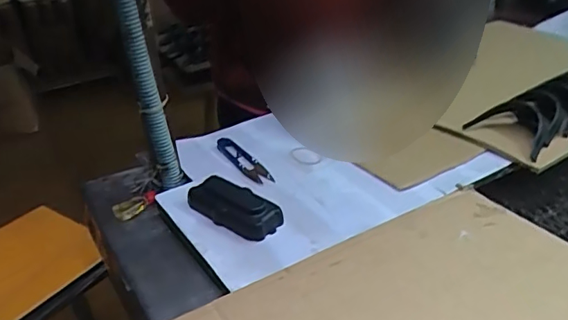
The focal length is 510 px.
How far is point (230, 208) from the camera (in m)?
0.55
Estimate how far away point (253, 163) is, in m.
0.65
